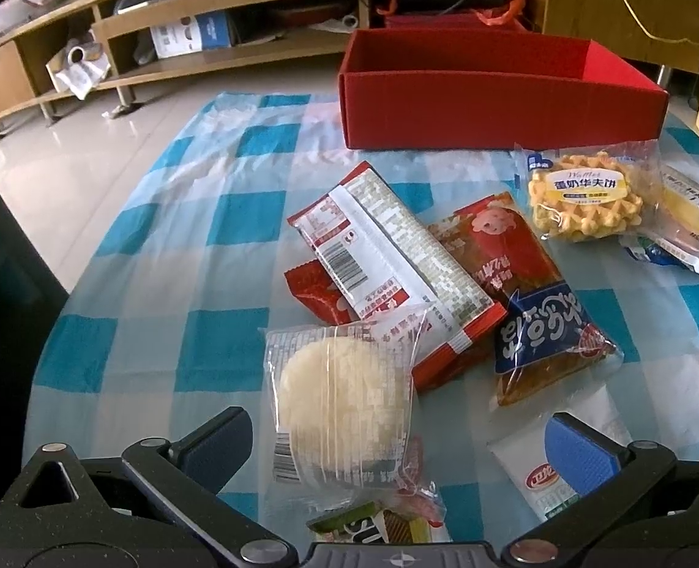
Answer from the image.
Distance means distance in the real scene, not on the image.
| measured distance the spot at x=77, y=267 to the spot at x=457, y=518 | 81.6 centimetres |
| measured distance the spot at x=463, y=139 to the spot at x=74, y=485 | 36.3 centimetres |
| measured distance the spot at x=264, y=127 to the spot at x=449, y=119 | 18.2 centimetres |
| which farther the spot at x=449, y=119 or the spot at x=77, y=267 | the spot at x=77, y=267 |
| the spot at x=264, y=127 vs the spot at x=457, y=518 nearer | the spot at x=457, y=518 |
